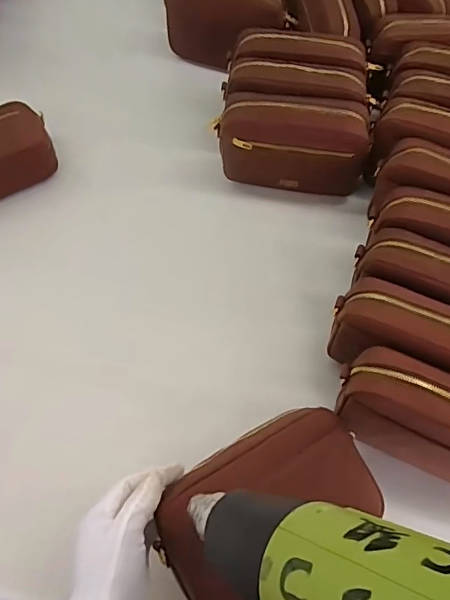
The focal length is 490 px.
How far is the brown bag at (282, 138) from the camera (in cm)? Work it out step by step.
Edge pixels: (213, 127), (370, 140)
Real size ≈ 21.2 cm
Apparent size = √((370 − 213)² + (140 − 127)²) = 158 px
Depth = focal length × real size / apparent size = 490 × 21.2 / 158 = 65.7 cm
